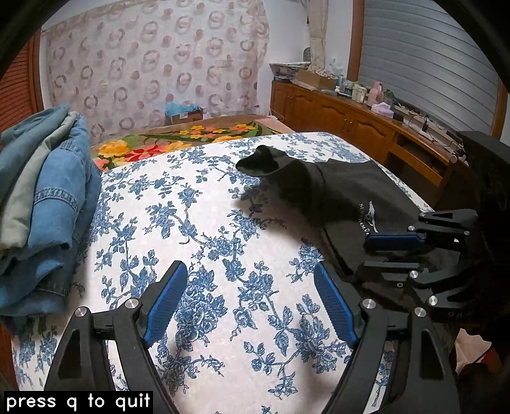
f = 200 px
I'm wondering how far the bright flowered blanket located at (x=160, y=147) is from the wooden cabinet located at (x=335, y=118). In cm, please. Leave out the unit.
118.1
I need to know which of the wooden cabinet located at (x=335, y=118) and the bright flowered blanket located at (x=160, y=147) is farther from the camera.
wooden cabinet
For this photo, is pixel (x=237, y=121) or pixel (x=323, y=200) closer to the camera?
pixel (x=323, y=200)
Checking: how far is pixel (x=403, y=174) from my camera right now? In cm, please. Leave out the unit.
99.6
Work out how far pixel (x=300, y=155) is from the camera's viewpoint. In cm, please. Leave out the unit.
32.4
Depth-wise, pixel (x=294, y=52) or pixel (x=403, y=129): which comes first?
pixel (x=403, y=129)
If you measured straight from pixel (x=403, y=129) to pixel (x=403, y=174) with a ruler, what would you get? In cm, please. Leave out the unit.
33.1
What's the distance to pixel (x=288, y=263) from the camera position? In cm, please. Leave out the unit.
17.2
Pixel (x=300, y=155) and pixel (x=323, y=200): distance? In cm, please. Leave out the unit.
16.3
